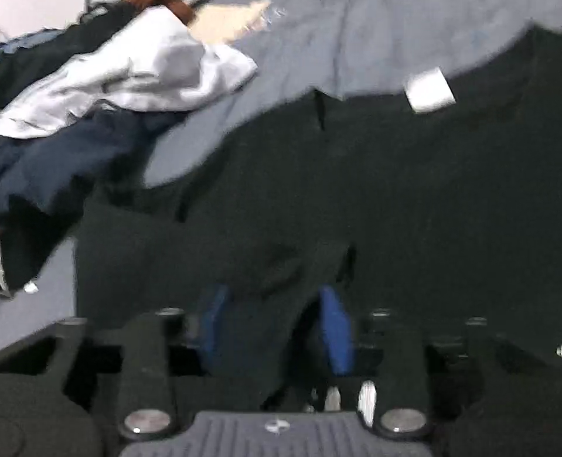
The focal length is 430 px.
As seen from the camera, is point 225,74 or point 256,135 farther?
point 225,74

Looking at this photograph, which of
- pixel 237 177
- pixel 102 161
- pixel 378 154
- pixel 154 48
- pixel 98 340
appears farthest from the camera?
pixel 154 48

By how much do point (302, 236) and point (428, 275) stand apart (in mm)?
74

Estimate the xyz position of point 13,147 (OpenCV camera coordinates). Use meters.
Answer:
(-0.264, -0.074, 0.367)

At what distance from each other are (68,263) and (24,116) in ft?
0.517

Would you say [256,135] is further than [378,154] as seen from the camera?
Yes

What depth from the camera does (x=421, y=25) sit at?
1.121 ft

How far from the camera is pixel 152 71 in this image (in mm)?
375

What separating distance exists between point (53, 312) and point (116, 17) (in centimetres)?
43.4

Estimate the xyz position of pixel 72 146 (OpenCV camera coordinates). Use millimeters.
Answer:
(-174, -66, 330)

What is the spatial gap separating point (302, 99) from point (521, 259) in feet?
0.625

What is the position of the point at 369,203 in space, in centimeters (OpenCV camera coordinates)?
(4.7, -1.3, 22.9)

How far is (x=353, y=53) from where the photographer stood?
35.8 cm

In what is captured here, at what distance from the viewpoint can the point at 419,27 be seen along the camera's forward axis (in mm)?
340

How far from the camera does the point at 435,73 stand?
265mm

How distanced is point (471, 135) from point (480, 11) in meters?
0.180

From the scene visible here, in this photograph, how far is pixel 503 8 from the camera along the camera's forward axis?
1.011 feet

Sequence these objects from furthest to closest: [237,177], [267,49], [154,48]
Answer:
1. [267,49]
2. [154,48]
3. [237,177]

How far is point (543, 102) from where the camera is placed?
206 millimetres

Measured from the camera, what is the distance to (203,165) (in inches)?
11.89

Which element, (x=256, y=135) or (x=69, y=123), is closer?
(x=256, y=135)

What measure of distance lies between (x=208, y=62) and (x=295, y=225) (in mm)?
242

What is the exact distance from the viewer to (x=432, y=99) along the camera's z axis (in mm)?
255
